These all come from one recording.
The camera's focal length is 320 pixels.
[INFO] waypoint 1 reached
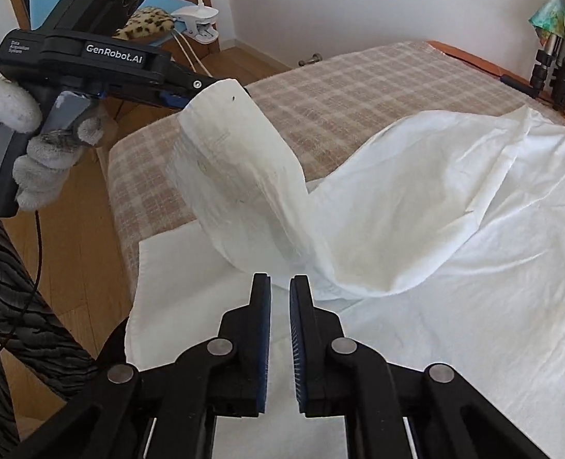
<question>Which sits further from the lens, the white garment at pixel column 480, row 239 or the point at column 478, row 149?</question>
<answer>the point at column 478, row 149</answer>
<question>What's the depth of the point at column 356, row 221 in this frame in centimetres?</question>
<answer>22.3 centimetres</answer>
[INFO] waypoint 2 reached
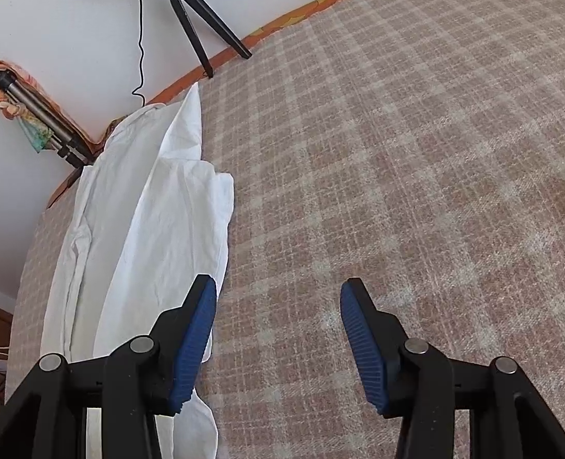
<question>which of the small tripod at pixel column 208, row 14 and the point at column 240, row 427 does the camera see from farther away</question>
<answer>the small tripod at pixel column 208, row 14</answer>
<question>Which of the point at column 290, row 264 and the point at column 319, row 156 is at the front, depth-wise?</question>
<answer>the point at column 290, row 264</answer>
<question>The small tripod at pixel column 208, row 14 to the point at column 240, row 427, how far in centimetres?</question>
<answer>48.4 centimetres</answer>
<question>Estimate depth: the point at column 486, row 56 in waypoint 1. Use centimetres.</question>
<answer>44.6 centimetres</answer>
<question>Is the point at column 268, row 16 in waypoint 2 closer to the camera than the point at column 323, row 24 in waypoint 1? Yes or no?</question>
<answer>yes</answer>
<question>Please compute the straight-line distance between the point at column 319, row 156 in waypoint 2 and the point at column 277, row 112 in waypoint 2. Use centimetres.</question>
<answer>9.0 centimetres</answer>
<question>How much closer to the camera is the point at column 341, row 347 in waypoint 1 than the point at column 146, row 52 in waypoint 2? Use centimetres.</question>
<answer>40.4 centimetres</answer>
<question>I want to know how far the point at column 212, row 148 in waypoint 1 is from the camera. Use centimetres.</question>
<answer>17.3 centimetres</answer>
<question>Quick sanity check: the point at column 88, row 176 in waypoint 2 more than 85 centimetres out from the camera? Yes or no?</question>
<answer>no</answer>
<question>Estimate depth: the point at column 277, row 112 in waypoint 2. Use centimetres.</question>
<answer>29.6 centimetres</answer>
